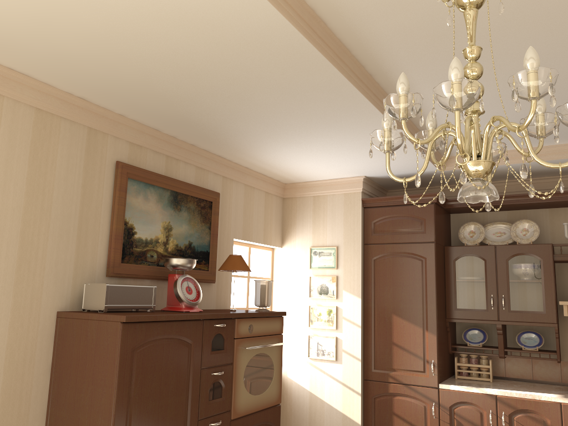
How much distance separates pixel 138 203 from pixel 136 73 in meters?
0.93

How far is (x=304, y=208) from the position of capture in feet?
14.9

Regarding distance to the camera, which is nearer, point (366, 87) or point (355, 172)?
point (366, 87)

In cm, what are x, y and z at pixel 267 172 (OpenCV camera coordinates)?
(-14, -35, 422)

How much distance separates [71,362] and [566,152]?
3494mm

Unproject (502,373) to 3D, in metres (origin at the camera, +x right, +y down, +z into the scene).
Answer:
(1.81, 1.32, 4.06)

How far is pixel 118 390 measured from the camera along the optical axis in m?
2.26

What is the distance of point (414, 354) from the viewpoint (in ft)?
12.7

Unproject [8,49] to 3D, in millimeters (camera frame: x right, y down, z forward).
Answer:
(-1219, -723, 2177)

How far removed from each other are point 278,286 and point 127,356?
2314 millimetres

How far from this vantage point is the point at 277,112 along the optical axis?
2835 mm

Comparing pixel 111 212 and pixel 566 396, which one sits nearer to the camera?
pixel 111 212

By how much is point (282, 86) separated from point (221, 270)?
5.02 feet

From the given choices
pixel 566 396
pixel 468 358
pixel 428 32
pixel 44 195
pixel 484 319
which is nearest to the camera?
pixel 428 32

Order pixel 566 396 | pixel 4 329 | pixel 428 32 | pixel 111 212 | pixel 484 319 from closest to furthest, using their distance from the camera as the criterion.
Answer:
pixel 428 32, pixel 4 329, pixel 111 212, pixel 566 396, pixel 484 319

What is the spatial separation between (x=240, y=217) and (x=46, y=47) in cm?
214

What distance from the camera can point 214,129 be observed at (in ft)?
10.3

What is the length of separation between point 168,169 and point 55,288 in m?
1.12

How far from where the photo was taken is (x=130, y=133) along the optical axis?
303cm

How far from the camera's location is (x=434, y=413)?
12.2 ft

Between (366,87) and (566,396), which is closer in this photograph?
(366,87)

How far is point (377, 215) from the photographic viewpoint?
4198 millimetres

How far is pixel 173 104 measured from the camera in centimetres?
275
